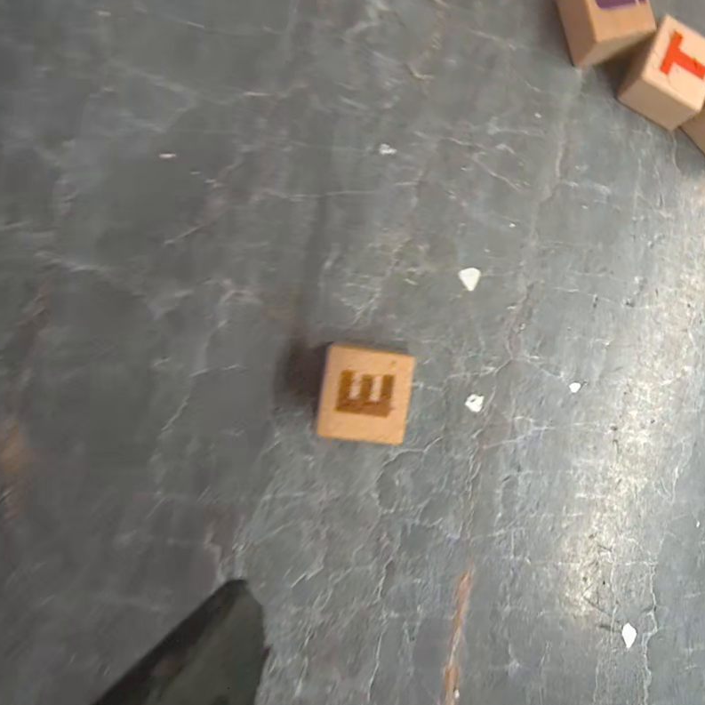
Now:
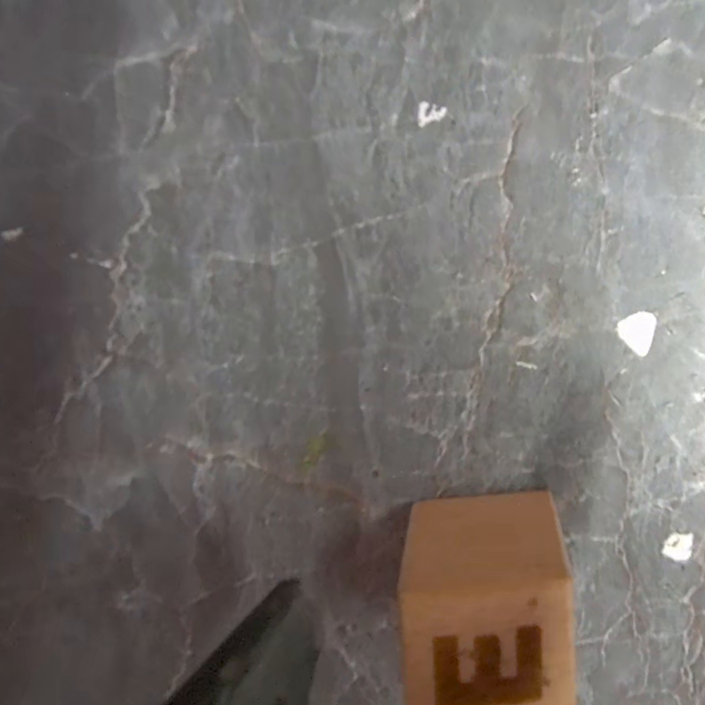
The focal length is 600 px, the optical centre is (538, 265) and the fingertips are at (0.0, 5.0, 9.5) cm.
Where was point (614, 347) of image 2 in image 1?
[457, 282]
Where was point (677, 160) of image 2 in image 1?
[501, 198]
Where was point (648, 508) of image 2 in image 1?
[461, 376]
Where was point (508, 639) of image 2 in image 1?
[378, 380]
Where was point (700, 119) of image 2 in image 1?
[514, 182]
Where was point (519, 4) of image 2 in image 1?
[437, 113]
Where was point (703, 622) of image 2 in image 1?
[482, 453]
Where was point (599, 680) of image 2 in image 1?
[417, 477]
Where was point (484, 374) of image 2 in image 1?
[387, 281]
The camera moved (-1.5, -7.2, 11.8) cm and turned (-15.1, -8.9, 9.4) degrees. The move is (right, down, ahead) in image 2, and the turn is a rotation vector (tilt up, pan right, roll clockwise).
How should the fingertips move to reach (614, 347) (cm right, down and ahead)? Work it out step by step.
Same point in image 1: (457, 282)
Lens distortion: small
Without the rotation = (457, 282) rotated by (15.1, 8.9, -9.4) degrees = (541, 128)
Parallax in y = 128 - 347 = -219 px
Pixels from centre = 128 - 265 = -137 px
Depth = (focal length * move down - pixels from centre * move ahead) / parallax = (600 * (-7.2) - (-137) * 11.8) / (-219) = (-4320 - (-1616.6)) / (-219) = -2703.4 / (-219) = 12.3 cm
Right of the camera = (x - centre x) * depth / focal length = (614 - 538) * 12.3 / 600 = 1.6 cm
Down from the camera = (y - centre y) * depth / focal length = (347 - 265) * 12.3 / 600 = 1.7 cm
Offset = (right, down, depth) - fingertips = (1.6, 1.7, 12.3) - (0.0, 5.0, 9.5) = (1.6, -3.3, 2.8) cm
Is that point where the fingertips would close? no
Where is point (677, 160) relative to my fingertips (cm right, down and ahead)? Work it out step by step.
Same point in image 1: (501, 198)
Lens distortion: small
Without the rotation = (501, 198) rotated by (15.1, 8.9, -9.4) degrees = (570, 29)
Parallax in y = 29 - 160 = -131 px
Pixels from centre = 29 - 265 = -236 px
Depth = (focal length * move down - pixels from centre * move ahead) / parallax = (600 * (-7.2) - (-236) * 11.8) / (-131) = (-4320 - (-2784.8)) / (-131) = -1535.2 / (-131) = 11.7 cm
Right of the camera: about 2.7 cm
Down from the camera: about -1.9 cm
Offset = (right, down, depth) - fingertips = (2.7, -1.9, 11.7) - (0.0, 5.0, 9.5) = (2.7, -6.9, 2.2) cm
Is that point where the fingertips would close? no
